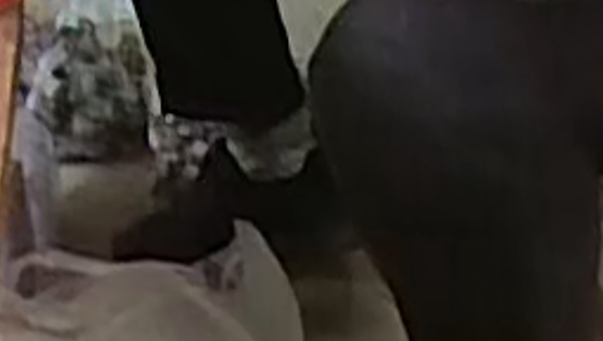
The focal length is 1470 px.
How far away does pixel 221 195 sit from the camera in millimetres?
1278

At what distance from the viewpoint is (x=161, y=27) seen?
1.265 m

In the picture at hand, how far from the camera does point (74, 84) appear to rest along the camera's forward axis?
4.530ft

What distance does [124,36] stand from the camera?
1432 millimetres

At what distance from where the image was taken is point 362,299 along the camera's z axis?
1303mm

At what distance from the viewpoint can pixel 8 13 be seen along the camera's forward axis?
599 mm

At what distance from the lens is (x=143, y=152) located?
1.441m

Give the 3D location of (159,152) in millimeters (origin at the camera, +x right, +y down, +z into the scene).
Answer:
(-132, -17, 1366)

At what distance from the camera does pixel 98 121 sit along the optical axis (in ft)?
4.626

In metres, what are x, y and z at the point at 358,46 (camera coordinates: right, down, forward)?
(0.026, -0.058, 0.702)

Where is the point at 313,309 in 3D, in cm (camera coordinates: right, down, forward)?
(1.0, 12.3, 131.5)

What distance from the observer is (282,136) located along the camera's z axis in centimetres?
121.8
